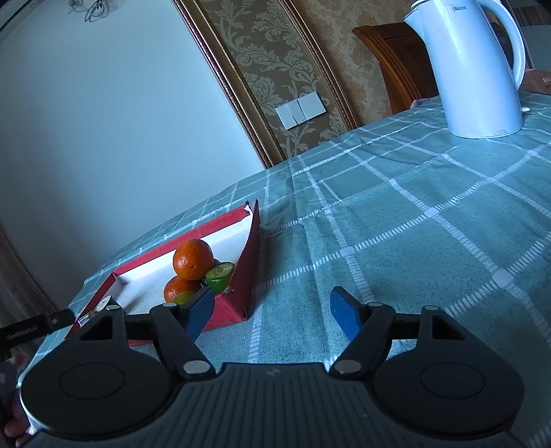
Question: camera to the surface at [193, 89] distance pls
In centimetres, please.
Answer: 82.4

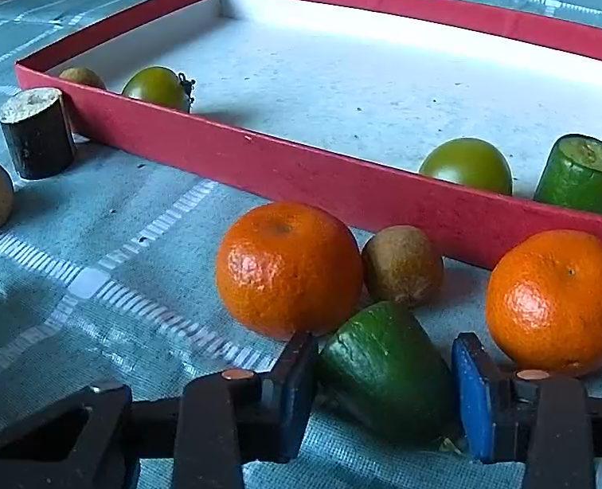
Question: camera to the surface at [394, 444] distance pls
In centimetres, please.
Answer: 14.9

